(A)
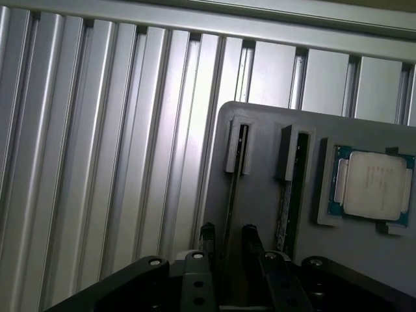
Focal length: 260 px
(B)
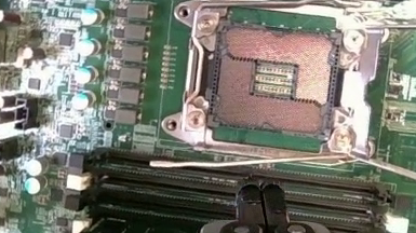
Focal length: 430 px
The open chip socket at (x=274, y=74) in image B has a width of 2.3 in.
